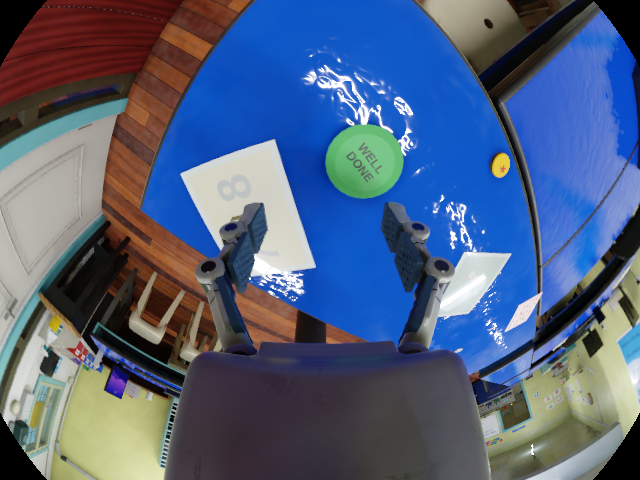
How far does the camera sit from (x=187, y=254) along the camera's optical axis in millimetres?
1264

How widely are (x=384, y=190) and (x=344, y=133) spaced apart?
6.4 centimetres

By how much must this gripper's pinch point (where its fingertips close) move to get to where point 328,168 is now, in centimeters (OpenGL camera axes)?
(0.4, 5.1, -4.0)

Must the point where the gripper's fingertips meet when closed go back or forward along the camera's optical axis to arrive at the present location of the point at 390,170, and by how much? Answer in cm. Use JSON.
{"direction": "forward", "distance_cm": 3.9}

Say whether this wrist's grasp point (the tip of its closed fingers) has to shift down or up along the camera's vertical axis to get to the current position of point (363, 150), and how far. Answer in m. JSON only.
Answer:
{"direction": "up", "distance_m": 0.064}

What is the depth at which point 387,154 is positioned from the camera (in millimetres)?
169

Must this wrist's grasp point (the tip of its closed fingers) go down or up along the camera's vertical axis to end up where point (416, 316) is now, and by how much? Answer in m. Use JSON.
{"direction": "down", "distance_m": 0.038}

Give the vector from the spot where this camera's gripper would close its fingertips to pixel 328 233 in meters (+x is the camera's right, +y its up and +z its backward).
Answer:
(0.006, -0.003, -0.089)

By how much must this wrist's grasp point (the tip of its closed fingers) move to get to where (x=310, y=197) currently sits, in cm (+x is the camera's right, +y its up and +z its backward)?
(-1.2, 3.0, -6.3)

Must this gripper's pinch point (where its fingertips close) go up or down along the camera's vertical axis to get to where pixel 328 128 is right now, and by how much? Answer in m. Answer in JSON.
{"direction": "up", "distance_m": 0.081}

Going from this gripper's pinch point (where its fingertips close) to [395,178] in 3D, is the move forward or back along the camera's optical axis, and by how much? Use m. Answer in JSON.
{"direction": "forward", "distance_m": 0.043}

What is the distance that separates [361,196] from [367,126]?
0.210ft

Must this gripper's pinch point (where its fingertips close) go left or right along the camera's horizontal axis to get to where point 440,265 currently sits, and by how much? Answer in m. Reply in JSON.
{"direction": "right", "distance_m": 0.052}

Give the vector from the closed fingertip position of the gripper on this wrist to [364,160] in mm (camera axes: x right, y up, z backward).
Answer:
(35, 57, -34)

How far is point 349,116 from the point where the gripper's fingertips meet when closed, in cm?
9.4

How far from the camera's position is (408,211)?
210mm

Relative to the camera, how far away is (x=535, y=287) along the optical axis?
0.307 metres

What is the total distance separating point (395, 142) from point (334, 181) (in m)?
0.063

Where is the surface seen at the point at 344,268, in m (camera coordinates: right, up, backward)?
(0.029, -0.034, -0.259)

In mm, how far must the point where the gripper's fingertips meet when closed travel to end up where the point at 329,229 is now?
86
